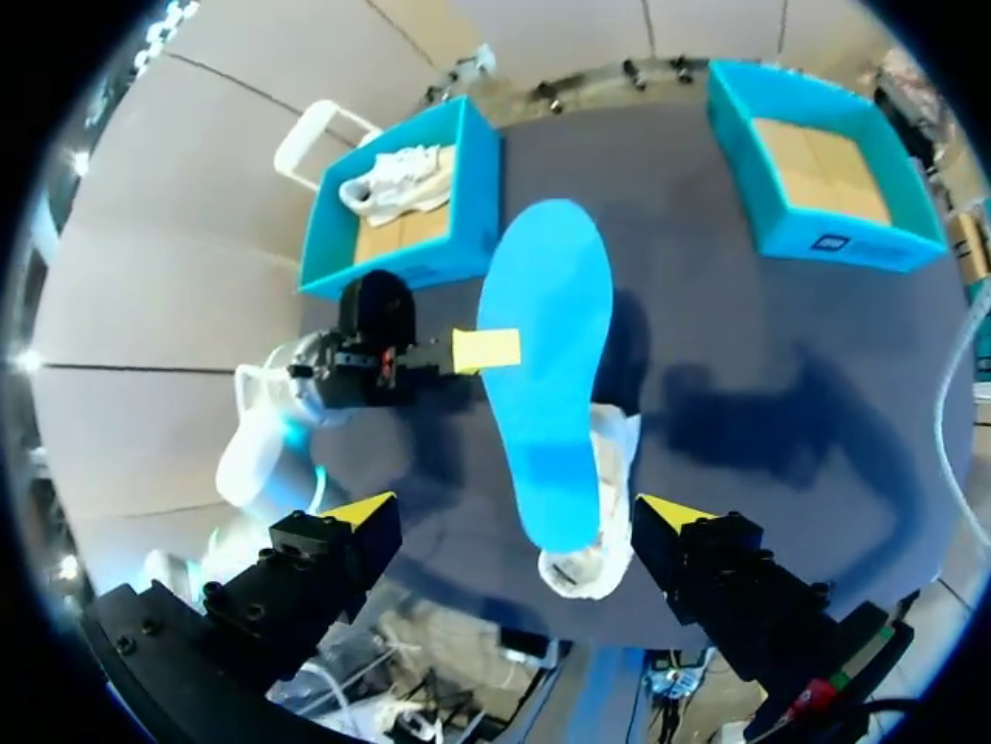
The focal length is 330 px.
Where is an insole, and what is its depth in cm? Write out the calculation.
Position in the image: (548, 279)
Edge pixels: (483, 371), (593, 378)
Span in pixels = sqrt((593 - 483)**2 + (378 - 371)**2) = 110 px
True span ~ 6.9 cm
Depth = focal length * true span / span in pixels = 330 * 6.9 / 110 = 20.7 cm
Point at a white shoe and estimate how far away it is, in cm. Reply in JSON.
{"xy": [408, 179], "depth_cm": 47.7}
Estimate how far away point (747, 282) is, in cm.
36.2
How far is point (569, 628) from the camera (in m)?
0.448
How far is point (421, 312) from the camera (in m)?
0.564
